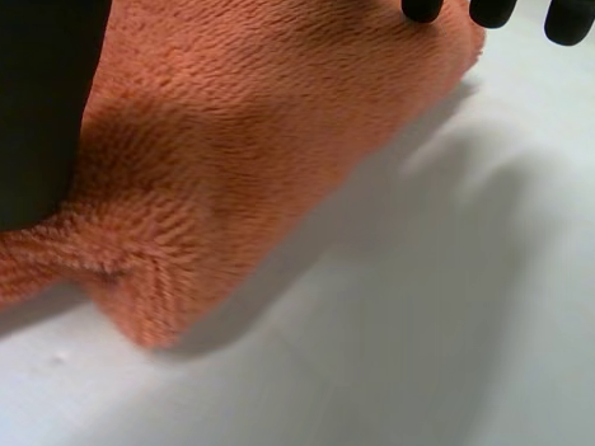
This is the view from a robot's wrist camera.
Prompt: which of pixel (504, 437) and pixel (348, 319) does the camera see from farther away
Response: pixel (348, 319)

Prompt: Depth reading at pixel (247, 399) in centimeters?
Response: 13.2

Prompt: How far away from the viewer does pixel (448, 248) sit in centimeters?
Response: 17.6

